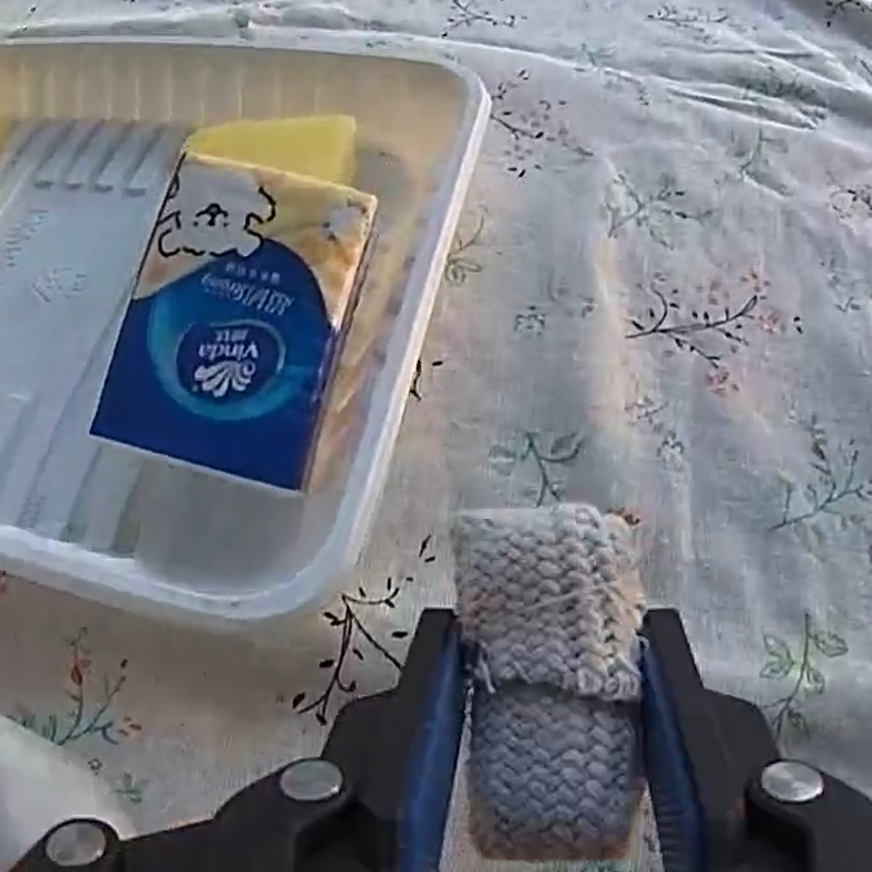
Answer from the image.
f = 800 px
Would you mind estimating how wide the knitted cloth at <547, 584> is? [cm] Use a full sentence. Measured across, the knitted cloth at <547, 584> comes to 2.3 cm.
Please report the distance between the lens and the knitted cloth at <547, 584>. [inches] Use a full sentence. The knitted cloth at <547, 584> is at a depth of 4.4 in.
